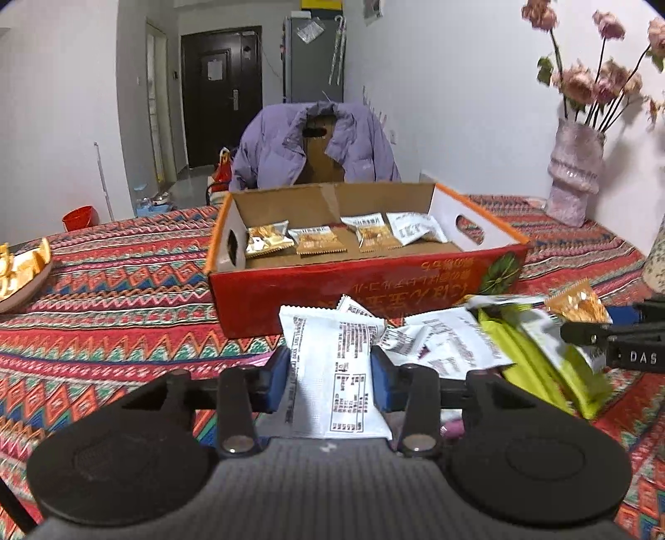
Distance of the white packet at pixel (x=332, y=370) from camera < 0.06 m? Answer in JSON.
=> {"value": false}
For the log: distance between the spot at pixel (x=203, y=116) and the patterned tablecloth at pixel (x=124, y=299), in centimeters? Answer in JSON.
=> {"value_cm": 452.5}
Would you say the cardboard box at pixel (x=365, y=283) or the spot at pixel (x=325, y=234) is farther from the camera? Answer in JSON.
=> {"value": "spot at pixel (x=325, y=234)"}
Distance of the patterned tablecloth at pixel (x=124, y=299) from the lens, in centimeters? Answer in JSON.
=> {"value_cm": 30.9}
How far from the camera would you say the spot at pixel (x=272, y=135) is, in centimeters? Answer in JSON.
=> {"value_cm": 105.6}
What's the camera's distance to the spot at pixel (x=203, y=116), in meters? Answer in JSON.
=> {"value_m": 3.815}
